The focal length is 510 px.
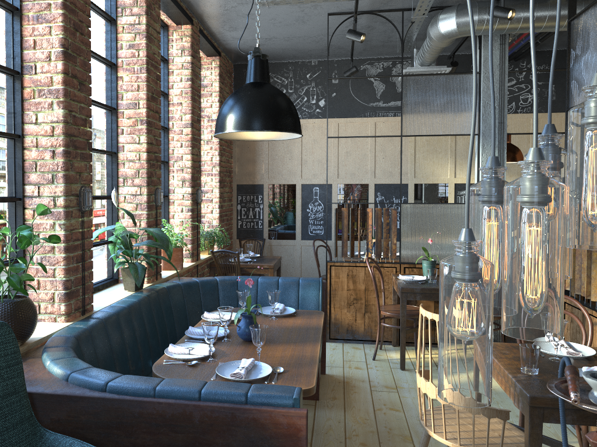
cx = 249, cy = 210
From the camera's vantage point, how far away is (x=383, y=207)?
6.81 metres

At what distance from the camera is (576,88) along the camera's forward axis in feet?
11.0

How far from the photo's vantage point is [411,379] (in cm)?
419

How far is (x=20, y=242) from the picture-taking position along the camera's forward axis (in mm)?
2332

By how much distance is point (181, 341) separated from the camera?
3003 millimetres

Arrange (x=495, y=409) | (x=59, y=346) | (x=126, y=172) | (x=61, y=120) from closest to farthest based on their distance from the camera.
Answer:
(x=495, y=409) < (x=59, y=346) < (x=61, y=120) < (x=126, y=172)

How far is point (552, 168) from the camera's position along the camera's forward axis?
2.84 feet

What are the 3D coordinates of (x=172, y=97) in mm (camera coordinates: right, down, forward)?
(-783, -1138, 5174)

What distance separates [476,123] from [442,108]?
353 mm

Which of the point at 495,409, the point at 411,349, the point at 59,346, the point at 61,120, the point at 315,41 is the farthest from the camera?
the point at 315,41

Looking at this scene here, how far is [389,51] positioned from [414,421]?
467cm

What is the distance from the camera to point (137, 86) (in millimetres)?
3959

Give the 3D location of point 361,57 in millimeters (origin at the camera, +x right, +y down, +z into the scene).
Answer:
(1469, -2018, 6794)

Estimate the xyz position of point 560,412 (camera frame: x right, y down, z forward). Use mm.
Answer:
(635, 414, 1048)

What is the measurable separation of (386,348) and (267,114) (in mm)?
3184

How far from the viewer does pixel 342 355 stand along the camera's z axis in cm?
480

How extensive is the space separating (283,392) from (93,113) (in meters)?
2.63

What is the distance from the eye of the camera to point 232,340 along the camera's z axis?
3013 mm

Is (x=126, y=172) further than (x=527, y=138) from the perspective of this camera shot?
No

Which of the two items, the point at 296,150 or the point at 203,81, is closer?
the point at 203,81

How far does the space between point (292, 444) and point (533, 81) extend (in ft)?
4.74

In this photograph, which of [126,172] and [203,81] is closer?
[126,172]

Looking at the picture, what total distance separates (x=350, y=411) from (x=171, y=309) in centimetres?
148
